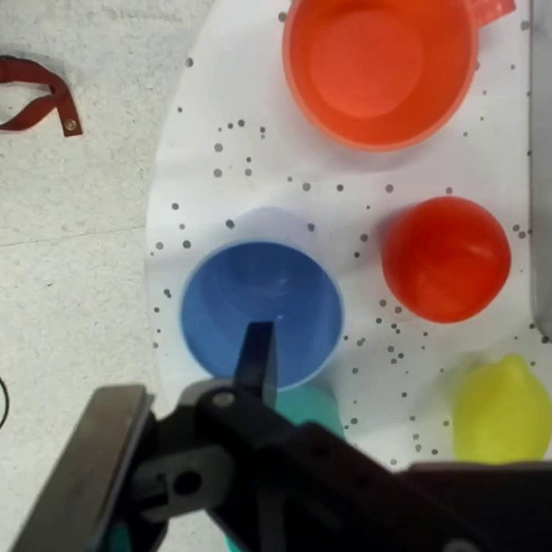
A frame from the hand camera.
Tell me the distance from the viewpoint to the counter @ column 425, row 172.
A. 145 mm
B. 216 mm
B
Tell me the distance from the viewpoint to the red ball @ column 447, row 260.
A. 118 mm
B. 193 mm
B
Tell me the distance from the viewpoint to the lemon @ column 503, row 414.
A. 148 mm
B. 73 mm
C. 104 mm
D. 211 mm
D
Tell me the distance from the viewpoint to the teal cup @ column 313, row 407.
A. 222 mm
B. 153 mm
A
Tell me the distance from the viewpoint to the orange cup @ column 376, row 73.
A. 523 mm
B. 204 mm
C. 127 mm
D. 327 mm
B
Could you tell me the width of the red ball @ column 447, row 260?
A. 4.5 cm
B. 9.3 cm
A
